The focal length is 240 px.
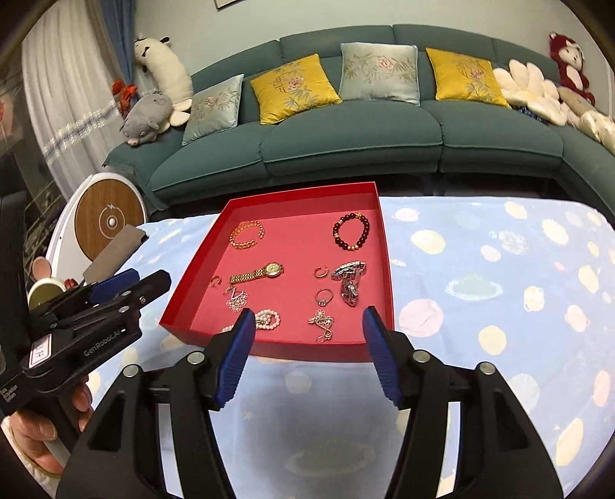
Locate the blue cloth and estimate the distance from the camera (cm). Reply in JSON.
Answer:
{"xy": [499, 291], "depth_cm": 19.9}

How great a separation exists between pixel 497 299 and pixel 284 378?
0.241 m

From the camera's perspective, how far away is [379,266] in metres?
0.272

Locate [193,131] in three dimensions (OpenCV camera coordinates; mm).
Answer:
(-682, -706, 1174)

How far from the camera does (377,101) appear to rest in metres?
0.927

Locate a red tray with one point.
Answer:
[381, 245]

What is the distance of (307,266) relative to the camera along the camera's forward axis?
11.78 inches

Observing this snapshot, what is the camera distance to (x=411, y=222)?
314mm

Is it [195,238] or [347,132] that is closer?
[195,238]

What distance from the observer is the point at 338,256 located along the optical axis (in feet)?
0.984

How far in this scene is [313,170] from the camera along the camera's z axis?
0.879 metres

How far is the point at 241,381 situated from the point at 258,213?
26.8 cm

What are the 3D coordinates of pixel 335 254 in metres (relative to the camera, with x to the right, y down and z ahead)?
(0.036, 0.007, 0.304)

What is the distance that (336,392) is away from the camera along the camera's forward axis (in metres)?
0.180

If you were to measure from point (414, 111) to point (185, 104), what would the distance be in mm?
1405

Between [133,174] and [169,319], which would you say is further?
[133,174]

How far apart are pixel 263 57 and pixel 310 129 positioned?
847 mm

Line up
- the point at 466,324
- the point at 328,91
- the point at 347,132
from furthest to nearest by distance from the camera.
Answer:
the point at 328,91
the point at 347,132
the point at 466,324

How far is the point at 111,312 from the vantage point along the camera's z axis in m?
0.097
